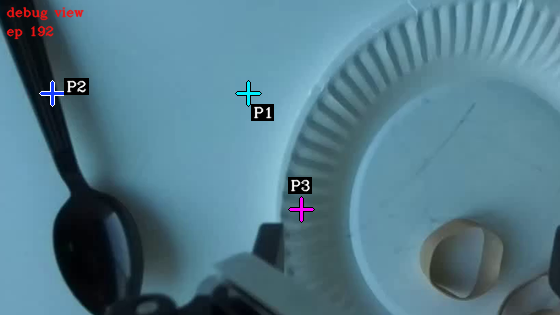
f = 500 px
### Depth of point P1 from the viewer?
24.0 cm

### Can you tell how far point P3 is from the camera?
24.3 cm

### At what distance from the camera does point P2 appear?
22.3 cm

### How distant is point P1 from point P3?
6.1 cm

